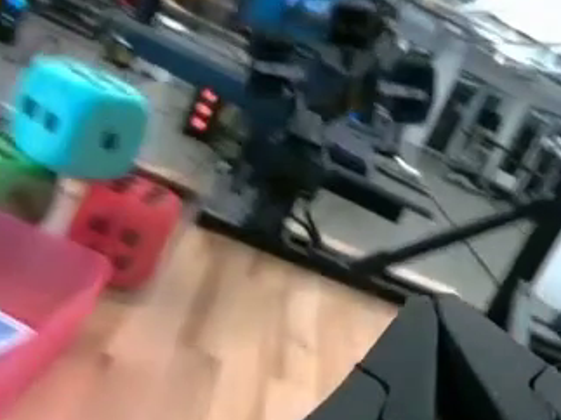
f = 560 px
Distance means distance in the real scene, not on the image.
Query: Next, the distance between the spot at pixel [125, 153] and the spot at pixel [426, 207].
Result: Roughly 82.7 cm.
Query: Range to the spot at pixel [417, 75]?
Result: It's about 57.2 cm away.
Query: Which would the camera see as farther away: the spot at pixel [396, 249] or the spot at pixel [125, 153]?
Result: The spot at pixel [396, 249], I'd say.
